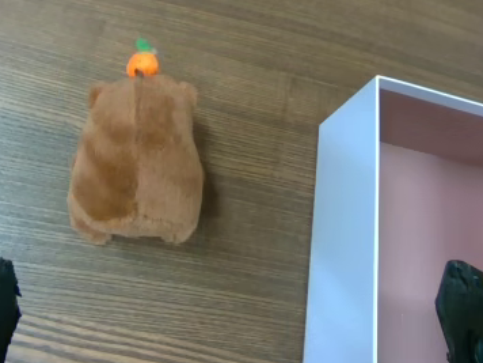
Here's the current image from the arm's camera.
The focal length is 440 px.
The gripper's remaining advance to be level with the brown plush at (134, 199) is 125 millimetres.
The brown plush lies to the gripper's left.
